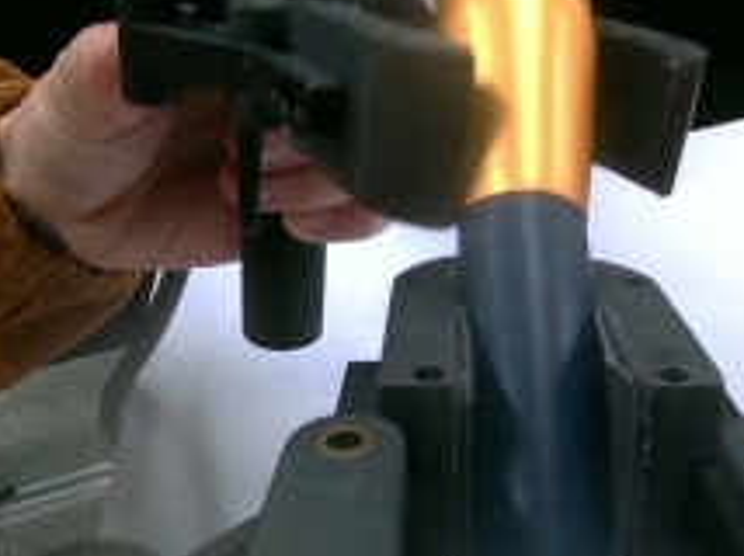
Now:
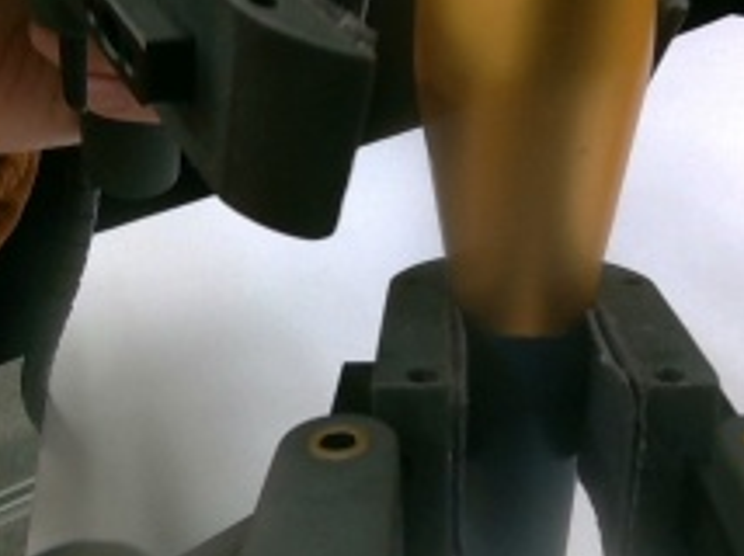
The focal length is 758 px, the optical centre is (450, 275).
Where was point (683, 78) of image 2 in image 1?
[729, 156]
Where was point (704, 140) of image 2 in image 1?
[738, 211]
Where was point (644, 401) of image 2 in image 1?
on the gripper
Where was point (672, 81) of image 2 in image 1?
[719, 158]
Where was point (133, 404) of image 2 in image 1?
[201, 375]
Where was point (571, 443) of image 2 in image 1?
on the gripper
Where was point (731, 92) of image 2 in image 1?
out of view
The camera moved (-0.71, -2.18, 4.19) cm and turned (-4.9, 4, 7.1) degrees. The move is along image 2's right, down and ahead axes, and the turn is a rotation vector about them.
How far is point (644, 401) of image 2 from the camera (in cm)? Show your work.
Match in image 1: it moves with the camera, so can't triangulate
Estimated depth ~ 7.2 cm
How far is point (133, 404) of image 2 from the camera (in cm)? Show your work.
Match in image 1: (201, 375)
Lens distortion: small
Without the rotation = (201, 375) rotated by (4.9, -4, -7.1) degrees = (154, 345)
Parallax in y = 345 - 404 = -59 px
Pixels from centre = 345 - 275 = 70 px
Depth = (focal length * move down - pixels from centre * move ahead) / parallax = (758 * (-2.18) - 70 * 4.19) / (-59) = (-1652.44 - 293.3) / (-59) = -1945.74 / (-59) = 33.0 cm
